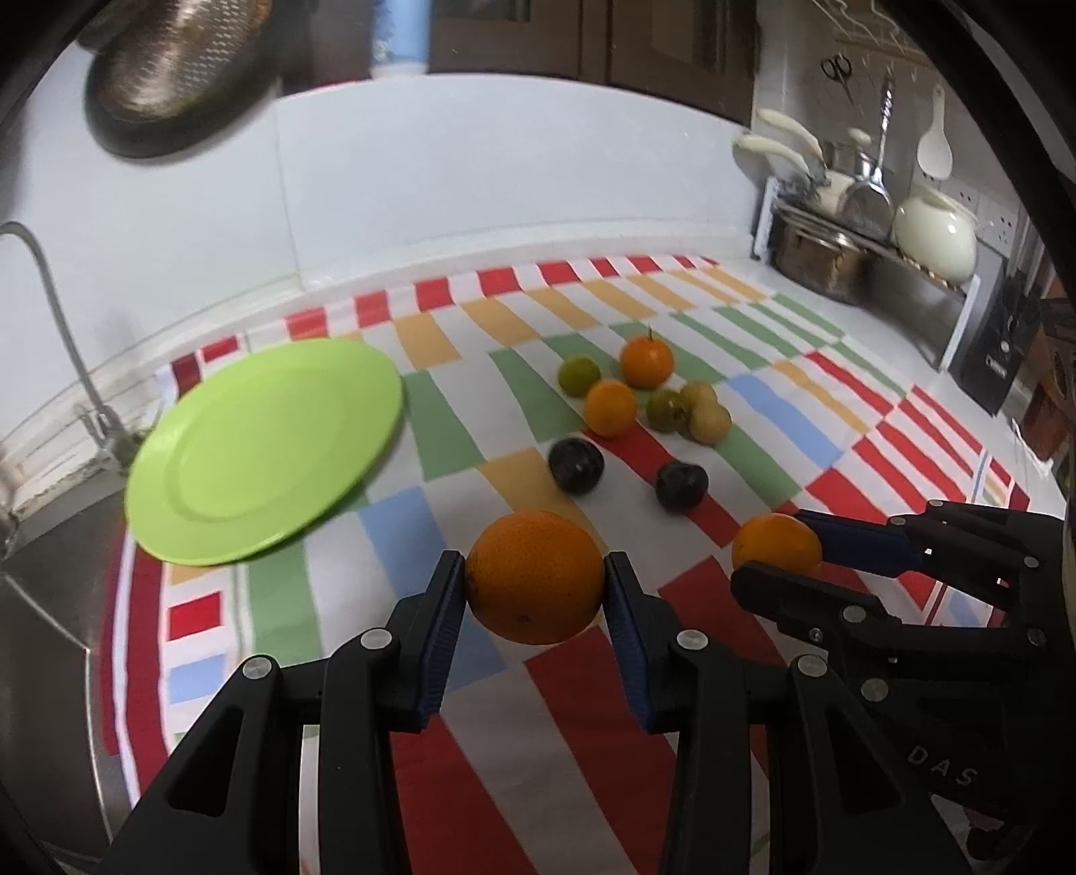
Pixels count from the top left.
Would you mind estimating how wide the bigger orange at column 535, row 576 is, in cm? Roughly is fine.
That'd be about 4cm.
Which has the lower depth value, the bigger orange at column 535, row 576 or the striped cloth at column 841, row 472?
It's the bigger orange.
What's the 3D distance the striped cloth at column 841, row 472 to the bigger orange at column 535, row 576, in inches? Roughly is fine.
Around 10in.
